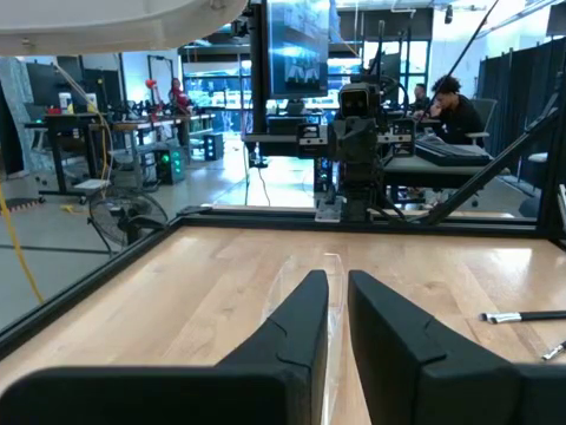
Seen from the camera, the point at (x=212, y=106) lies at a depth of five hundred one centimetres.
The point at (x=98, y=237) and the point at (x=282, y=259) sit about two hundred ninety-five centimetres from each other.
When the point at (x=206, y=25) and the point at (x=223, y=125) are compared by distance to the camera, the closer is the point at (x=206, y=25).
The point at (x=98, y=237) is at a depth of three hundred seventeen centimetres.
